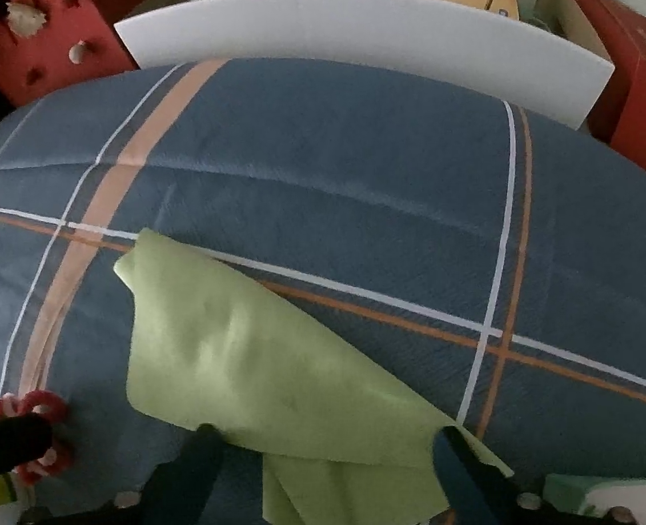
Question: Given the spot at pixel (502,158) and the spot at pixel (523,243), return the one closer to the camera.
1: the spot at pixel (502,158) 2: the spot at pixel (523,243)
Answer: 2

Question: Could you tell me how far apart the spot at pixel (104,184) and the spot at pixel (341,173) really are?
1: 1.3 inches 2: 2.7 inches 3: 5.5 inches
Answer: 3

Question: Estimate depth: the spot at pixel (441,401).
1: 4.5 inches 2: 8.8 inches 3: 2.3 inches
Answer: 1

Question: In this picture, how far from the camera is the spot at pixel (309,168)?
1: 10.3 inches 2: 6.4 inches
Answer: 2

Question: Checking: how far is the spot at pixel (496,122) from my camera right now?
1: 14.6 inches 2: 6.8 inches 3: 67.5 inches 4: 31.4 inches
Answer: 2

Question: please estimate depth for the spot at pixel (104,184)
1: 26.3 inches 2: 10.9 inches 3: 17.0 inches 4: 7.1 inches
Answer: 4

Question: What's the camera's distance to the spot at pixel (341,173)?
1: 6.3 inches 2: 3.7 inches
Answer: 1

